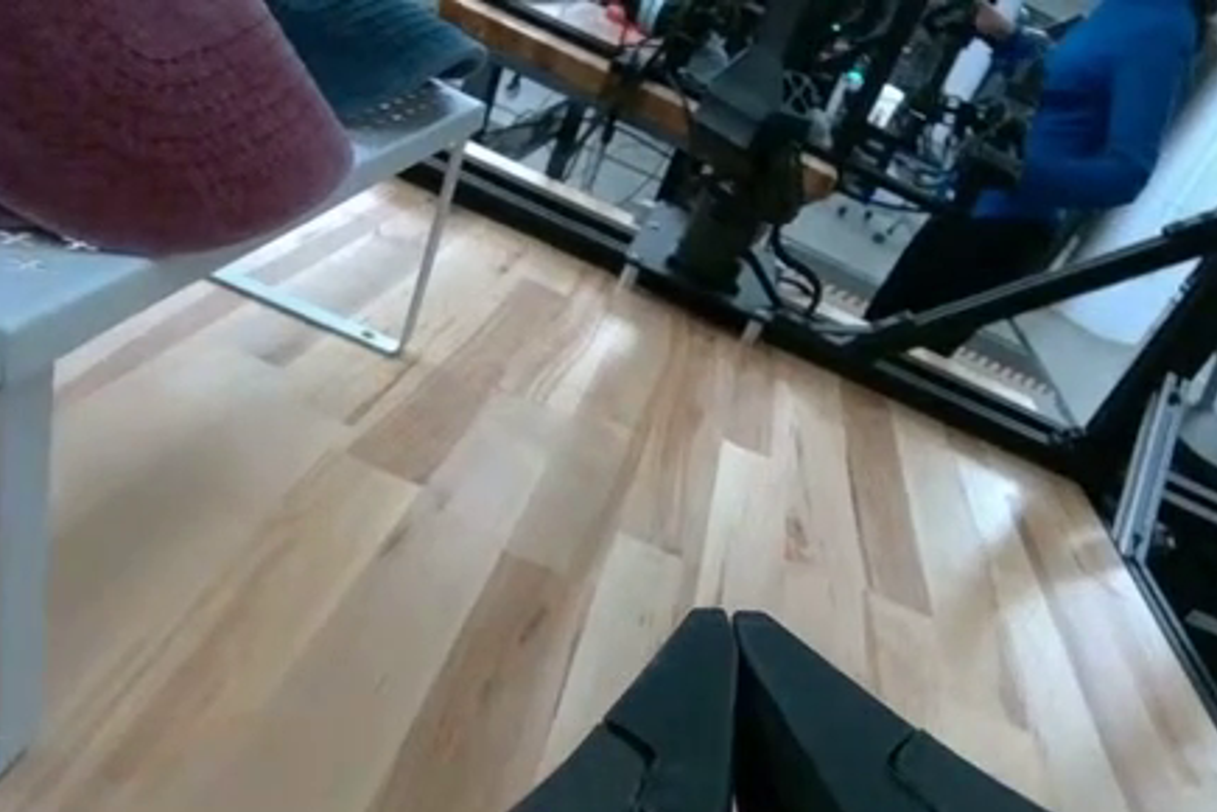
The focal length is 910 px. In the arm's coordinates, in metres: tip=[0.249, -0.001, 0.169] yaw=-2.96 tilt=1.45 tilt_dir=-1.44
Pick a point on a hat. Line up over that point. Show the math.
Hat: pixel (127, 116)
Where the gripper would land: below the picture
Gap right in the picture ≈ -0.129 m
Gap up in the picture ≈ 0.114 m
Picture right, in the arm's axes = (cos(yaw), sin(yaw)) = (cos(-2.96), sin(-2.96)) = (-0.984, -0.181)
Picture up, in the arm's axes = (-sin(yaw), cos(yaw)) = (0.181, -0.984)
Move = gap right × picture right + gap up × picture up = -0.129 × (-0.984, -0.181) + 0.114 × (0.181, -0.984) = (0.148, -0.089) m
Goal = tip + move = (0.249, -0.001) + (0.148, -0.089) = (0.397, -0.090) m
Length of the move = √(0.148² + (-0.089)²) = 0.173 m
Lined up before moving (within 0.02 m)? 0.173 ≥ 0.02, so no
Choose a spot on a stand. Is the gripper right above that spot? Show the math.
Stand: pixel (9, 295)
Where the gripper would land: below the picture
Gap right in the picture ≈ -0.128 m
Gap up in the picture ≈ 0.078 m
Picture right, in the arm's axes = (cos(yaw), sin(yaw)) = (cos(-2.96), sin(-2.96)) = (-0.984, -0.181)
Picture up, in the arm's axes = (-sin(yaw), cos(yaw)) = (0.181, -0.984)
Move = gap right × picture right + gap up × picture up = -0.128 × (-0.984, -0.181) + 0.078 × (0.181, -0.984) = (0.140, -0.054) m
Goal = tip + move = (0.249, -0.001) + (0.140, -0.054) = (0.389, -0.055) m
Length of the move = √(0.140² + (-0.054)²) = 0.150 m
Lined up (within 0.02 m)? 0.150 ≥ 0.02, so no
